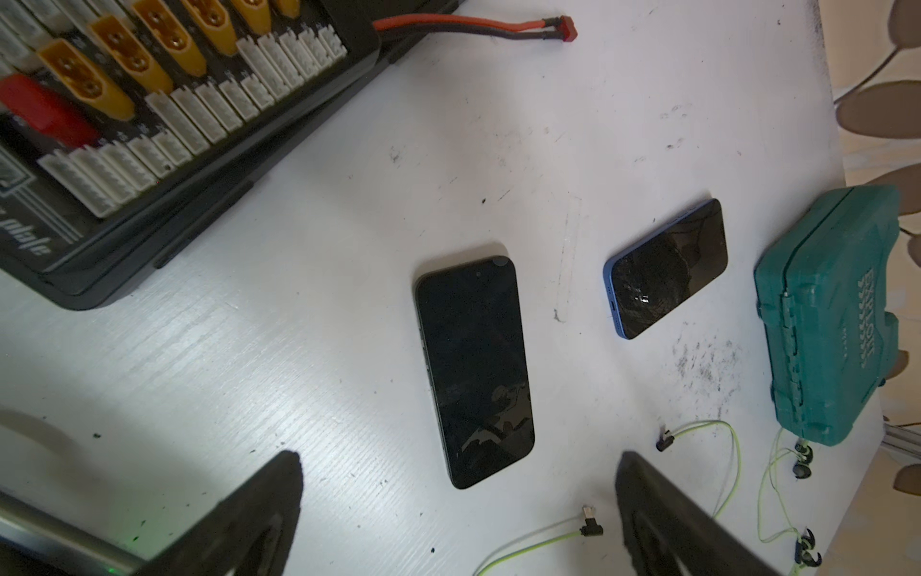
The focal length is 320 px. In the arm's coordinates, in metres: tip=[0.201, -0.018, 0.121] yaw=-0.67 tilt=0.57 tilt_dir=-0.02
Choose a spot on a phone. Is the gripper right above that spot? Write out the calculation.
Phone: at (468, 308)
Going straight down, the gripper lands at: (374, 354)
Gap right in the image ≈ 0.059 m
Gap up in the image ≈ 0.022 m
Image right, in the arm's axes = (cos(yaw), sin(yaw)) = (cos(-0.67), sin(-0.67)) = (0.784, -0.621)
Image up, in the arm's axes = (-sin(yaw), cos(yaw)) = (0.621, 0.784)
Move = gap right * image right + gap up * image up = 0.059 * (0.784, -0.621) + 0.022 * (0.621, 0.784) = (0.060, -0.019) m
Target = tip + move = (0.201, -0.018) + (0.060, -0.019) = (0.261, -0.037) m
Distance to move = sqrt(0.060^2 + (-0.019)^2) = 0.063 m
Lined up (within 0.02 m)? 0.063 >= 0.02, so no
